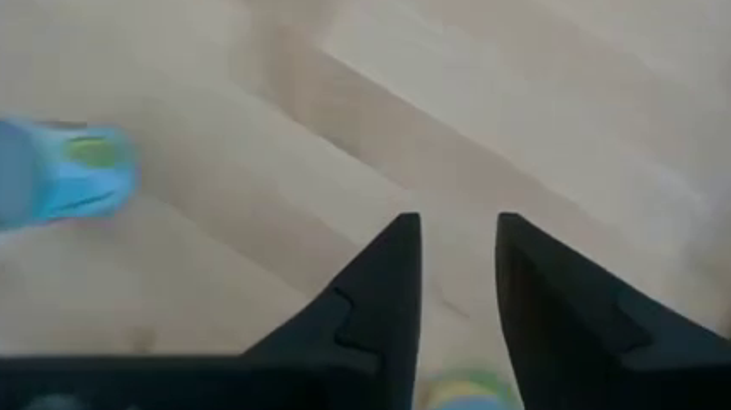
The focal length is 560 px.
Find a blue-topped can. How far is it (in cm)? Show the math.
Location: (31, 173)
Edge pixels: (34, 122), (34, 224)
Apparent size = 224 - 122 = 102 px
True size ≈ 5.5 cm
Distance = focal length * true size / apparent size = 560 * 5.5 / 102 = 30.2 cm
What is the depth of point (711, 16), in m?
0.337
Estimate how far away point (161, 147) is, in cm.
36.8
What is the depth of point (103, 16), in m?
0.375
